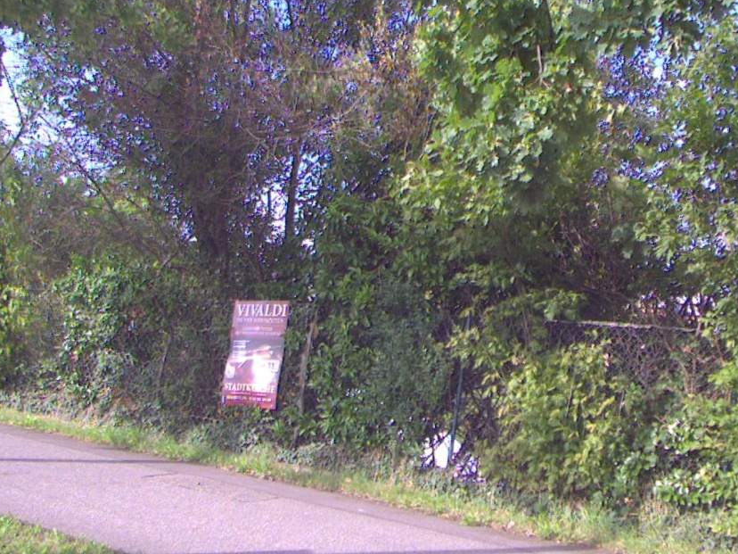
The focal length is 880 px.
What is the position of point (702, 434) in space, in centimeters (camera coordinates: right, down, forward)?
(277, 124, 704)

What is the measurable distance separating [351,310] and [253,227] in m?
3.76

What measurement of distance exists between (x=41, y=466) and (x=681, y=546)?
19.8ft

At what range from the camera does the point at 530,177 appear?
13.5ft

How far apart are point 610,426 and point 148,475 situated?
4.47 meters

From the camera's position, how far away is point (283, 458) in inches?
375

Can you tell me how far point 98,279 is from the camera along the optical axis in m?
11.9

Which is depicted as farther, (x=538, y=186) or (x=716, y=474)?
(x=716, y=474)

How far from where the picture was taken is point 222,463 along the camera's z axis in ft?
31.4

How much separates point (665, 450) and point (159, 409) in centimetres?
624

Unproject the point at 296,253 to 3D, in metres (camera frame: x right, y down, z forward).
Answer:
(-0.87, -0.25, 10.97)

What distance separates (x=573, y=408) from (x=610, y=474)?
0.64 metres

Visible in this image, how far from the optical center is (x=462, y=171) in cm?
429

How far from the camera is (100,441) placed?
10.6m

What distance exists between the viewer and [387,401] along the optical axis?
29.2 feet

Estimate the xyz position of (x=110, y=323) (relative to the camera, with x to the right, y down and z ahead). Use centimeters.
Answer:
(-331, 59, 1163)

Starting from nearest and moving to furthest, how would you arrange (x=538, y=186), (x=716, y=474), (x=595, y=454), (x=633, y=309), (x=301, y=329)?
1. (x=538, y=186)
2. (x=716, y=474)
3. (x=595, y=454)
4. (x=633, y=309)
5. (x=301, y=329)

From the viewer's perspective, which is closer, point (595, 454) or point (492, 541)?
point (492, 541)

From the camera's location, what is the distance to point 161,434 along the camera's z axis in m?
10.8

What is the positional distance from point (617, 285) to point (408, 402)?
2441 mm

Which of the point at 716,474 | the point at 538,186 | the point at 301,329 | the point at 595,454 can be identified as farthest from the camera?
the point at 301,329

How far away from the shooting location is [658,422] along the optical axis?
734 centimetres

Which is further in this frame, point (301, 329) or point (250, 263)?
point (250, 263)
